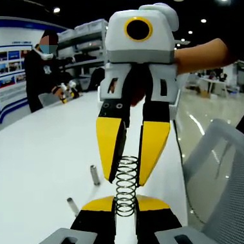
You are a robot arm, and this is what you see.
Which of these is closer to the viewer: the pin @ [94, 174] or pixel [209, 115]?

pin @ [94, 174]

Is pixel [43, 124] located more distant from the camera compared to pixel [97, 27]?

No.

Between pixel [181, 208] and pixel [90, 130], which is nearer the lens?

pixel [181, 208]

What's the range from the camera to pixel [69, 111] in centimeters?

96.5

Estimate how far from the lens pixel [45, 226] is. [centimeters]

18.5

